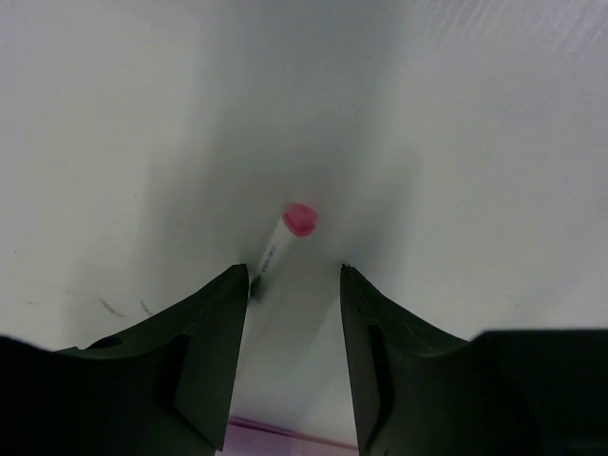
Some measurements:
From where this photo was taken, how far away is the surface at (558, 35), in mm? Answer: 106 millimetres.
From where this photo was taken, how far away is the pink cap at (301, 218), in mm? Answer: 139 millimetres.
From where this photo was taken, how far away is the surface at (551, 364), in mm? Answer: 32 millimetres.
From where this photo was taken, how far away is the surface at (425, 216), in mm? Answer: 136 millimetres.
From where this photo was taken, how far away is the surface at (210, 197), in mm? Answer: 138 millimetres.
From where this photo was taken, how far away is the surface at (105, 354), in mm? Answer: 61 millimetres.
